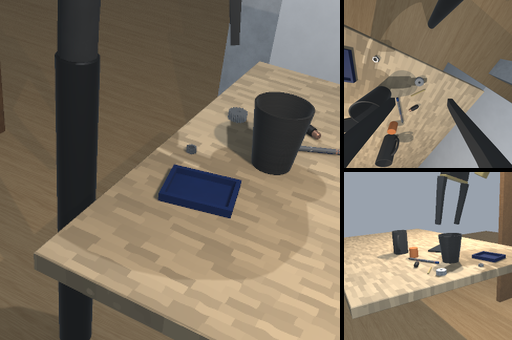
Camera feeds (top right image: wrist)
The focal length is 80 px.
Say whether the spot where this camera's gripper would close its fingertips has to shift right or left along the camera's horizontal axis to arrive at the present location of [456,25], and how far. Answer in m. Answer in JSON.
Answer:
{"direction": "right", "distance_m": 0.336}

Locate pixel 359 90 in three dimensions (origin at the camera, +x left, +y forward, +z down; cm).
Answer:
(24.7, 29.3, 2.4)

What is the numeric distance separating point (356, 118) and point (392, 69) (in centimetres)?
17.3

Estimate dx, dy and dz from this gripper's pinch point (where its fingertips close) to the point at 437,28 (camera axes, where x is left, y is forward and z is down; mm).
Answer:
(-123, 776, -658)

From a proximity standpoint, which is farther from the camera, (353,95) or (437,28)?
(437,28)

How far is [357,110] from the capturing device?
9.15 inches

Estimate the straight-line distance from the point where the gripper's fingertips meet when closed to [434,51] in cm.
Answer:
99.2

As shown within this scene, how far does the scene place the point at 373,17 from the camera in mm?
818

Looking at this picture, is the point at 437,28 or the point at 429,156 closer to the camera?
the point at 429,156

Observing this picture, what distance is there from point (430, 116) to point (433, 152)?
0.55 meters

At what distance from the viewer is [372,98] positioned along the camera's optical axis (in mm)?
217

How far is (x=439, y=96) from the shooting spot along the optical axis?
1.127ft

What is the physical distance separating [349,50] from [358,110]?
17.2 cm

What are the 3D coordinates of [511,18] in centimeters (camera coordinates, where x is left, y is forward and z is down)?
(-98.5, 95.8, -77.0)

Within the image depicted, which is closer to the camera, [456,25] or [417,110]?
[417,110]

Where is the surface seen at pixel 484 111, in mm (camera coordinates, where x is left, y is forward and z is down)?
(-310, 448, 151)

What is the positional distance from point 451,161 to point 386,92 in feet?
1.98

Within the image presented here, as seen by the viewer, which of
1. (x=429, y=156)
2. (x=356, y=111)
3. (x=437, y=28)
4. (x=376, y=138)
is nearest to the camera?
(x=356, y=111)

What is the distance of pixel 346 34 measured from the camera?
21.7 centimetres

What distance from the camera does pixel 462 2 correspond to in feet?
2.77

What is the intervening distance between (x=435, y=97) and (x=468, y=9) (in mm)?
1086

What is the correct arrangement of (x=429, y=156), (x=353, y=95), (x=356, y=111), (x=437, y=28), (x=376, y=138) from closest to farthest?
1. (x=356, y=111)
2. (x=353, y=95)
3. (x=376, y=138)
4. (x=429, y=156)
5. (x=437, y=28)

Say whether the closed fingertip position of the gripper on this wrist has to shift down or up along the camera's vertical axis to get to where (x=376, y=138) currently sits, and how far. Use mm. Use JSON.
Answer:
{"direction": "down", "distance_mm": 250}

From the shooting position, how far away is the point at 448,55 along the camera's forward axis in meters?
1.07

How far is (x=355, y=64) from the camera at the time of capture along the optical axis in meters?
0.25

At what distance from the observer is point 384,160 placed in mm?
370

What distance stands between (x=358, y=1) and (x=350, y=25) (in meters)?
0.23
